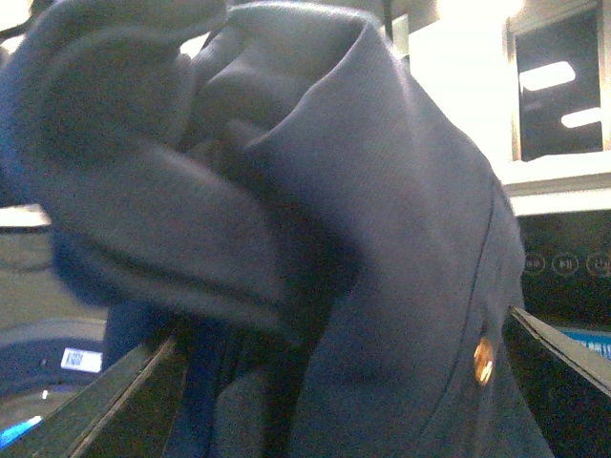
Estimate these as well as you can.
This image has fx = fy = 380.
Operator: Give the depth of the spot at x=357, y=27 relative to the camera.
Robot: 3.5 in.
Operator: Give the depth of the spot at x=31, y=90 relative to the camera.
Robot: 2.5 in.
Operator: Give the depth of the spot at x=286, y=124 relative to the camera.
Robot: 3.1 in.
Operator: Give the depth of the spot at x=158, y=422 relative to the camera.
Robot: 3.3 in.
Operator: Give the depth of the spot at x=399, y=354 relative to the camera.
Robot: 3.2 in.
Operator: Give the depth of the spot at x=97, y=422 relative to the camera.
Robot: 2.6 in.
